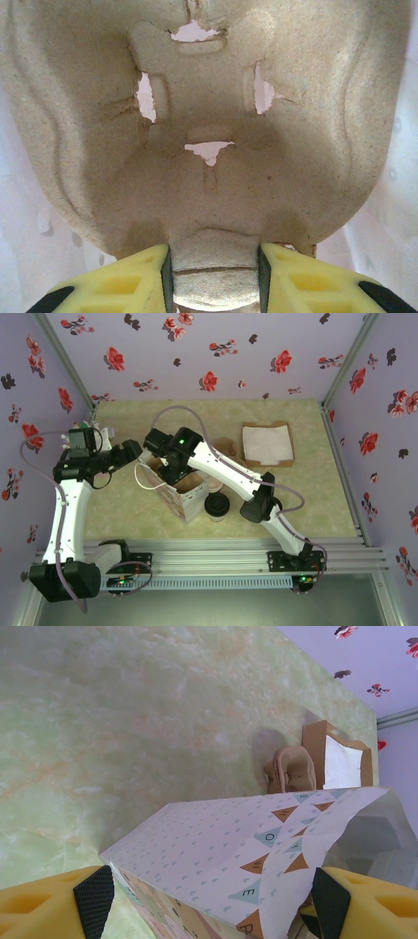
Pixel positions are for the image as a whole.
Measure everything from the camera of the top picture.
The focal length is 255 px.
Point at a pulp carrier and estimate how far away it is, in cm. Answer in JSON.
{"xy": [209, 98], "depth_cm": 10.4}
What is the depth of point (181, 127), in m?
0.11
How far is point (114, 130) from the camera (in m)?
0.09
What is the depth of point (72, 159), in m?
0.08
